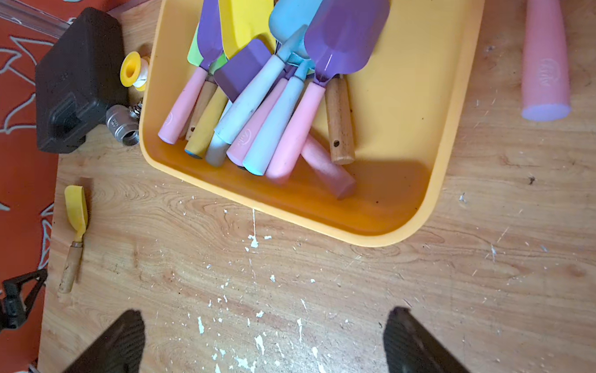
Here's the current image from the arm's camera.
From the lens, the storage box at 414,82 is about twenty-eight centimetres away.
The camera sees pixel 326,315 at a depth of thirty-two centimetres.
In this image, the depth of pixel 523,213 is roughly twenty-five centimetres.
From the lens, pixel 304,276 is about thirty-four centimetres away.
From the lens, pixel 564,1 is about twenty-four centimetres away.
The camera is separated from pixel 137,268 by forty-seven centimetres.
